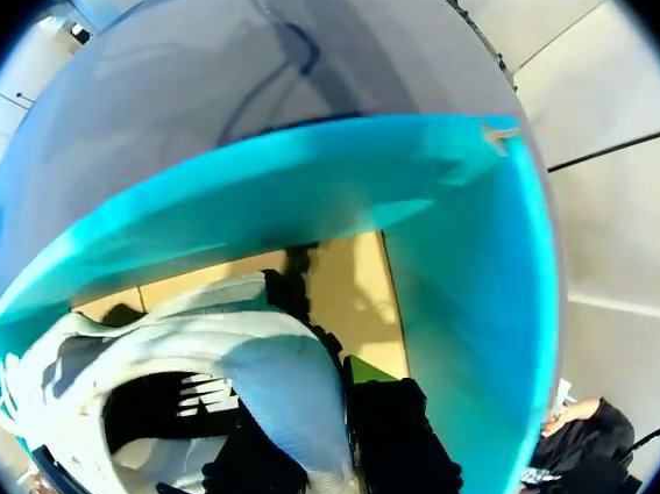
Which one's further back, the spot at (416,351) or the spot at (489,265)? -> spot at (416,351)
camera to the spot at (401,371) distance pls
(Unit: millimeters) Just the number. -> 175
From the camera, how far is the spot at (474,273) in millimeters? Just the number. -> 74
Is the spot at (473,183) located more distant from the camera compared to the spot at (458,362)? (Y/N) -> N.
